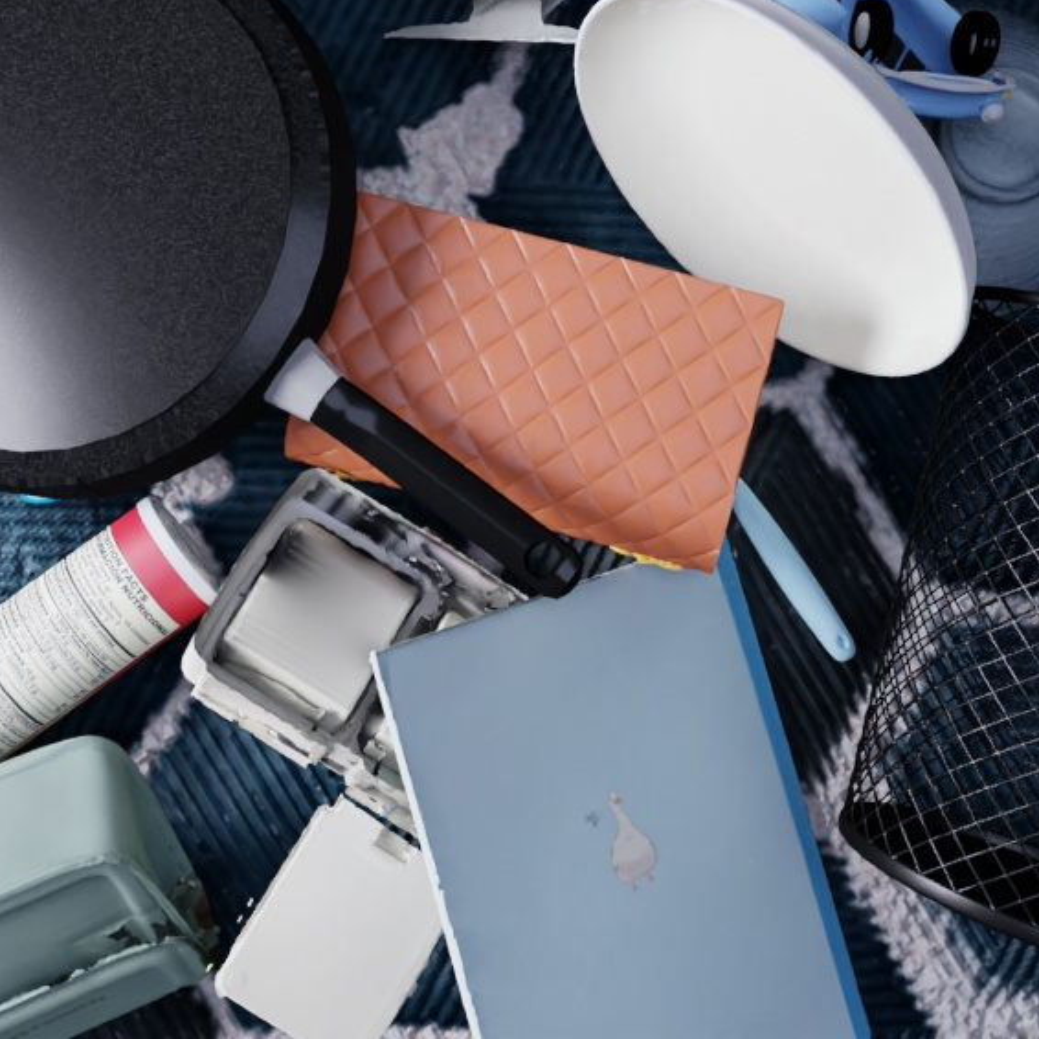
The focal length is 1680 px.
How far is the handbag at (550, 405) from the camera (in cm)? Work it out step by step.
Opposite edges: (321, 336), (748, 446)
Actual size ≈ 17.4 cm
Size in the image = √((748 - 321)² + (446 - 336)²) = 441 px
Depth = focal length · actual size / size in the image = 1680 · 17.4 / 441 = 66.3 cm
